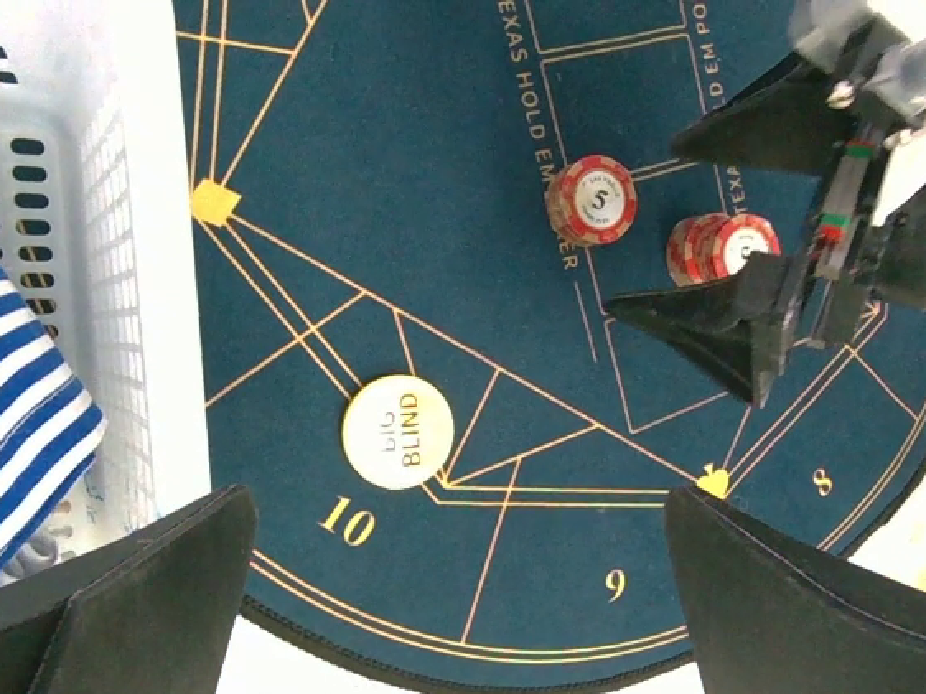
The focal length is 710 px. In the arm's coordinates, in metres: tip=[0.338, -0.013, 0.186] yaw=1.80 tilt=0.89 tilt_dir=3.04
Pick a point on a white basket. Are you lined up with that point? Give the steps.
White basket: at (20, 86)
Spot straight below the gripper: (319, 428)
Offset right in the picture ≈ -0.105 m
Offset up in the picture ≈ 0.122 m
Picture right, in the arm's axes = (cos(yaw), sin(yaw)) = (cos(1.80), sin(1.80)) = (-0.227, 0.974)
Picture up, in the arm's axes = (-sin(yaw), cos(yaw)) = (-0.974, -0.227)
Move = offset right × picture right + offset up × picture up = -0.105 × (-0.227, 0.974) + 0.122 × (-0.974, -0.227) = (-0.095, -0.130) m
Goal = tip + move = (0.338, -0.013) + (-0.095, -0.130) = (0.243, -0.143) m
Distance to move = √((-0.095)² + (-0.130)²) = 0.161 m
Lined up (within 0.02 m)? 0.161 ≥ 0.02, so no
